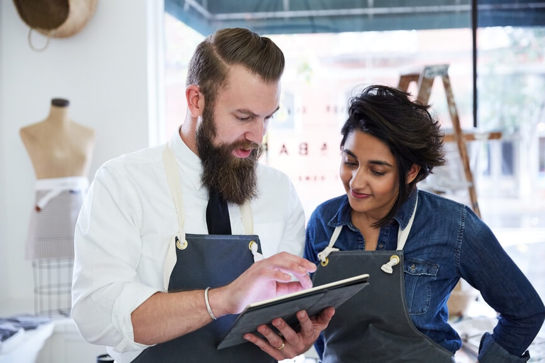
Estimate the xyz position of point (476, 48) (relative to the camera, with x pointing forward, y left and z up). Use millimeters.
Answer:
(3283, -1161, 758)

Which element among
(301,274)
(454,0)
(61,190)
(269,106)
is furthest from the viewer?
(454,0)

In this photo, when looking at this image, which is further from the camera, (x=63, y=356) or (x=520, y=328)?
(x=63, y=356)

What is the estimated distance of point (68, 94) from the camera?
3.20 meters

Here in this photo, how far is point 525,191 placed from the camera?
3281 millimetres

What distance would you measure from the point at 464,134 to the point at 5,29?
2544 mm

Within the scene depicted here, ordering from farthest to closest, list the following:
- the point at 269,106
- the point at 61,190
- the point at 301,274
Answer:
the point at 61,190, the point at 269,106, the point at 301,274

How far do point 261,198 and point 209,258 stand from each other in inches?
12.1

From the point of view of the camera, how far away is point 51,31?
304 cm

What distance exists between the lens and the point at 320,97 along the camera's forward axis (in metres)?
3.41

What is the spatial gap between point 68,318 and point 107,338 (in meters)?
1.64

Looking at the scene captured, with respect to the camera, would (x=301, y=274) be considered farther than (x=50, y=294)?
No

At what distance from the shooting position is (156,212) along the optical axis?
1.64 metres

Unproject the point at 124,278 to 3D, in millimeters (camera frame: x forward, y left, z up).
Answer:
(1499, 383, -251)

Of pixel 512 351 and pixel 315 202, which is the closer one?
pixel 512 351

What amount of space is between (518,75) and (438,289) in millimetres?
1968

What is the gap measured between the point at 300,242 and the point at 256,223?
0.19m

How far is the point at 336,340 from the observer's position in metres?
1.83

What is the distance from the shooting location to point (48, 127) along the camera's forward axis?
2.88m

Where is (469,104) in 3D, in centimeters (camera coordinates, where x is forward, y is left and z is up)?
(331, -113, 44)

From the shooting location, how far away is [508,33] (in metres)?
3.29

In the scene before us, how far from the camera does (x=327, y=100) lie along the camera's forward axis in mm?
3408

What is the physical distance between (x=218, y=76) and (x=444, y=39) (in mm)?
2134
